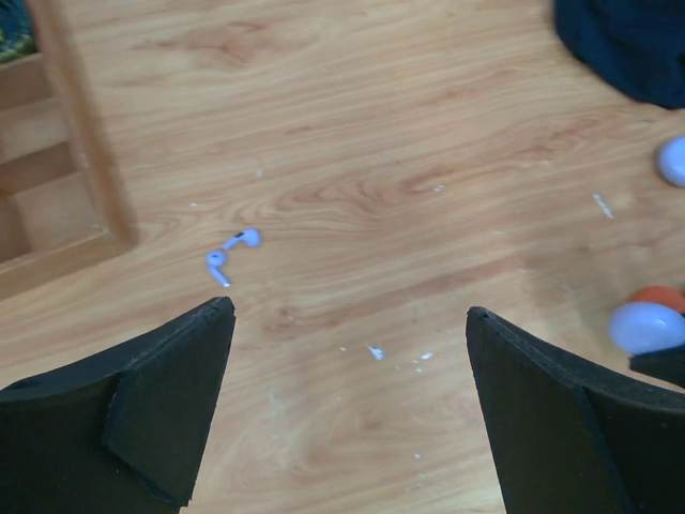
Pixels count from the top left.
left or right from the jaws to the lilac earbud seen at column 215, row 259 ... left
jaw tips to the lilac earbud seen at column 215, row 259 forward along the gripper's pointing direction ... 14.3 cm
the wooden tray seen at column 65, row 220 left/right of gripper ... left
